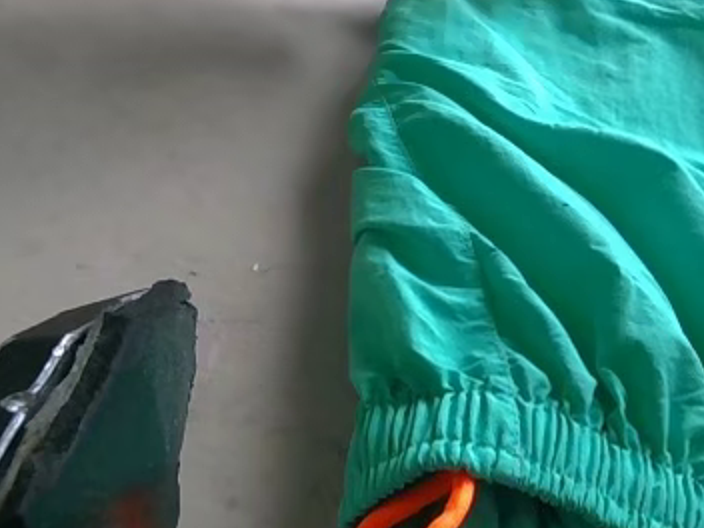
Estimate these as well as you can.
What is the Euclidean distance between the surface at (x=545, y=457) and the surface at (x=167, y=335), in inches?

4.4 in

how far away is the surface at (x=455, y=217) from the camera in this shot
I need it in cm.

24.4 cm

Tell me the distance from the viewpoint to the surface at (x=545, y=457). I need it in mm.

176 mm

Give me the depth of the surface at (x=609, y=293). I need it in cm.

21.9 cm

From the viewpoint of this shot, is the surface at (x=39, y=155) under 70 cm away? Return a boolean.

true

